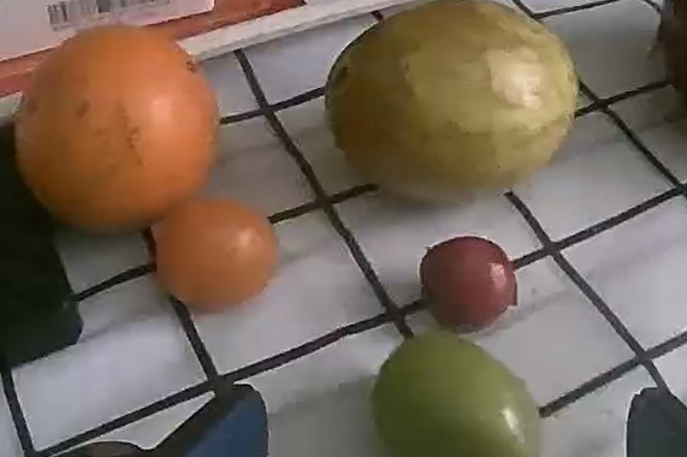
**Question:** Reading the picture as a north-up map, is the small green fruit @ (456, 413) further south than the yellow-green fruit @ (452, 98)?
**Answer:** yes

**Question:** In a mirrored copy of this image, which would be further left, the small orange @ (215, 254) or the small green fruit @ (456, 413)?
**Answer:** the small green fruit

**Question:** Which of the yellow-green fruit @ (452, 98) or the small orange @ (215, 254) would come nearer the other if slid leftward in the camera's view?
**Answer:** the yellow-green fruit

